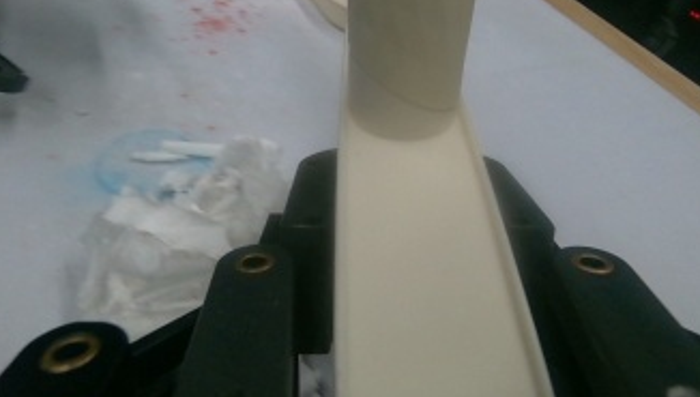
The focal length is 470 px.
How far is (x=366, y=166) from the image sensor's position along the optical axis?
90 millimetres

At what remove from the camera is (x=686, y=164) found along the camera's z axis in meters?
0.302

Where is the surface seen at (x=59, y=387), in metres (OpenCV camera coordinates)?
(-0.033, 0.022, 0.055)

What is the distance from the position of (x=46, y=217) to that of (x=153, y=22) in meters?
0.156

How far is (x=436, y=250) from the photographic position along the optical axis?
0.258ft

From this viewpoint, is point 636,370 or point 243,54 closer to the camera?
point 636,370

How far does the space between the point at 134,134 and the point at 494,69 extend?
24.4 centimetres

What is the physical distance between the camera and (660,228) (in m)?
0.255

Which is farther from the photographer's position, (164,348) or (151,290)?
(151,290)

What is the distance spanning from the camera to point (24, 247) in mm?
177

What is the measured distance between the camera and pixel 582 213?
0.250 m

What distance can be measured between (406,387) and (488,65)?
31.2 centimetres

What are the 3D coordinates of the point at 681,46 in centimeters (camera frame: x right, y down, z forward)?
(114.7, -52.7, 155.2)

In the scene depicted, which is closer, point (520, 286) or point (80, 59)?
point (520, 286)

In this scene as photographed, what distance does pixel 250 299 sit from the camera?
6.6 cm

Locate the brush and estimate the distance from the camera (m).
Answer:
[421, 241], 0.080 m

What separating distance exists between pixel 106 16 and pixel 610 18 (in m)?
1.661

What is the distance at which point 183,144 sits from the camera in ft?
0.736
